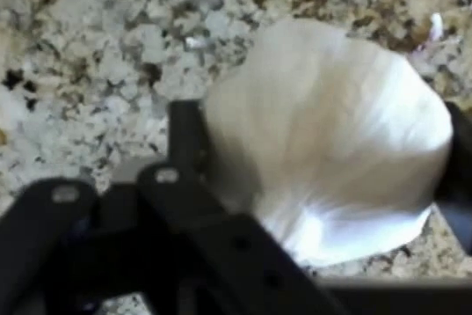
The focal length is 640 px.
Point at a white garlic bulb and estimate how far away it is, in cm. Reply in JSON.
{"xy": [328, 120], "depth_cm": 14.2}
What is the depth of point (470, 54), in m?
0.217
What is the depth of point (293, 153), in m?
0.143
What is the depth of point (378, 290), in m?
0.096
